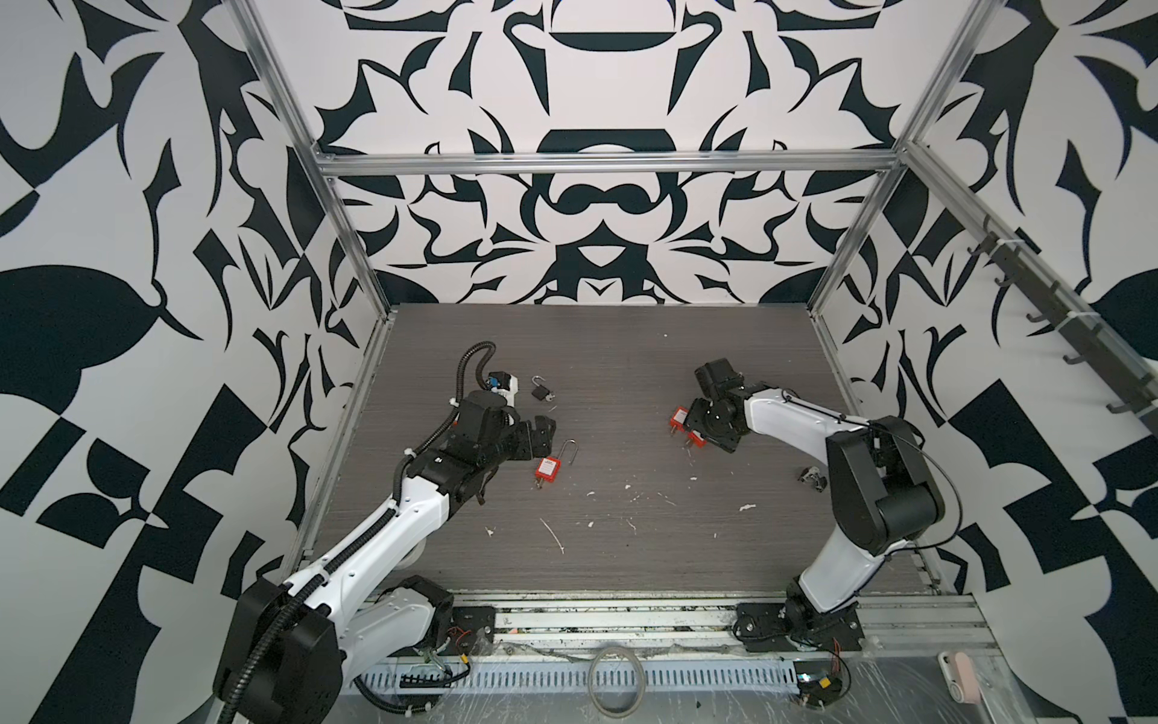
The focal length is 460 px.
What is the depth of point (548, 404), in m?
1.046
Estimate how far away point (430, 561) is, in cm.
83.1
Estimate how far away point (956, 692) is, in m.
0.686
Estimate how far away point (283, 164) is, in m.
0.896
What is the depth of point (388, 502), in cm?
52.8
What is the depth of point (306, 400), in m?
0.954
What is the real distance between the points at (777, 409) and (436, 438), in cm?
47.4
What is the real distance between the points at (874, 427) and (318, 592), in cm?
60.9
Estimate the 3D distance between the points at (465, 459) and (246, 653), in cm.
29.1
